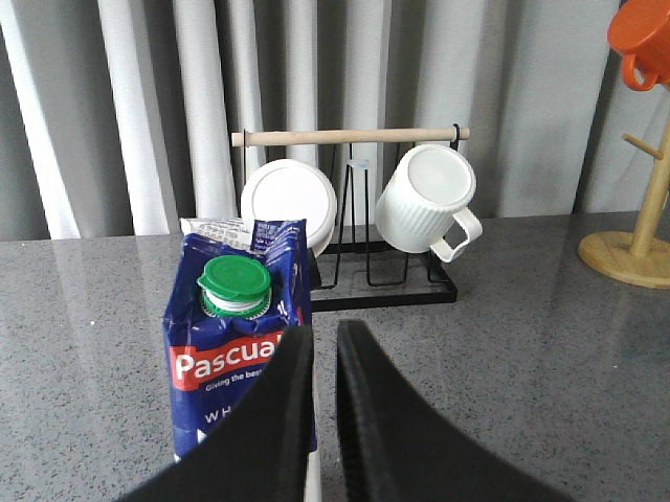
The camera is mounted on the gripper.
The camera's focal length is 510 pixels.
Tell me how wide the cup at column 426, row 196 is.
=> about 10.0 cm
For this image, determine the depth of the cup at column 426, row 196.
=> about 48.2 cm
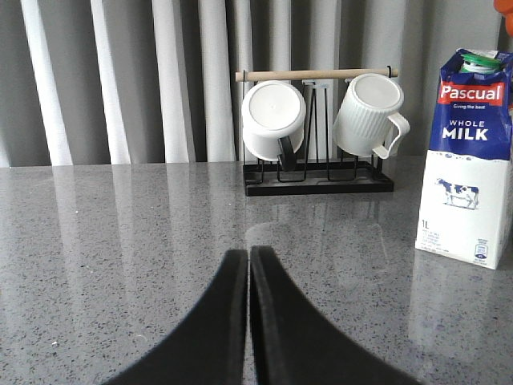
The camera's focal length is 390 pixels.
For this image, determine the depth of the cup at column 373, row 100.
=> about 54.0 cm
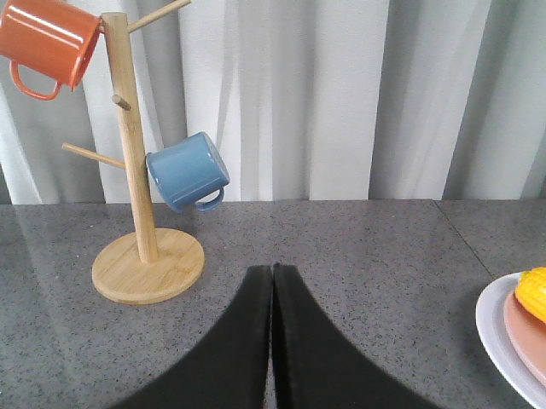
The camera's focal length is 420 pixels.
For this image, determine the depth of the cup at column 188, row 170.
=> about 44.5 cm
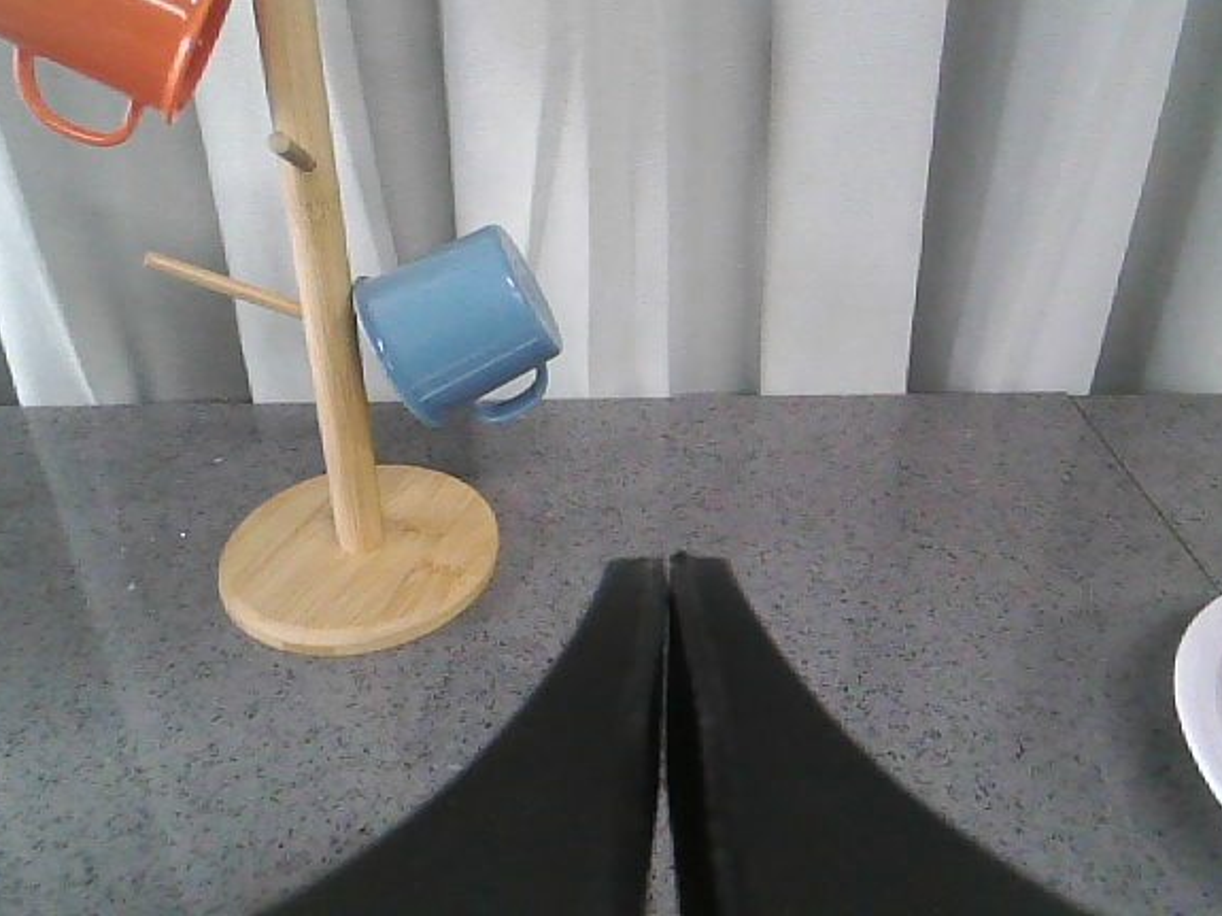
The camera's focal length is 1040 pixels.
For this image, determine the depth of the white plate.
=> about 41.2 cm
